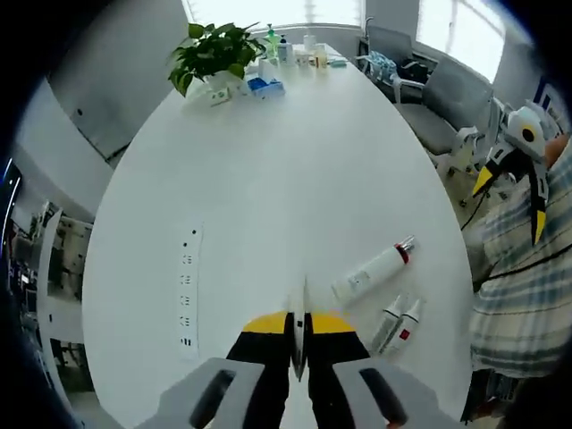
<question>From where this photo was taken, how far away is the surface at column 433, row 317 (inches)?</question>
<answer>Roughly 9.7 in from the viewpoint.</answer>
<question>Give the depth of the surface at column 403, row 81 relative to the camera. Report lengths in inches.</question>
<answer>Looks like 31.2 in.</answer>
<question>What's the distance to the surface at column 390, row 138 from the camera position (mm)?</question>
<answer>Somewhere near 419 mm.</answer>
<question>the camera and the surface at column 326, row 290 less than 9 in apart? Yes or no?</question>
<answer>no</answer>
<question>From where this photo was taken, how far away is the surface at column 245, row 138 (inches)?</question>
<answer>I'd say 18.0 in.</answer>
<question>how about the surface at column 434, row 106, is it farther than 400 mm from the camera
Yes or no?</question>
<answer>yes</answer>
